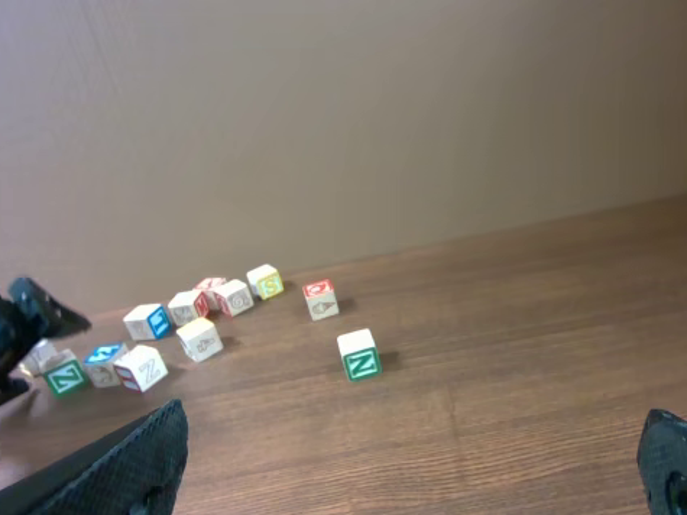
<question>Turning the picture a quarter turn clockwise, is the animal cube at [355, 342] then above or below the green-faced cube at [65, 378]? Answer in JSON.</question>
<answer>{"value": "below"}</answer>
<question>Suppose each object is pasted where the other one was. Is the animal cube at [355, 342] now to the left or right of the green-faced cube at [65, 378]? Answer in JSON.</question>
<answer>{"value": "left"}</answer>
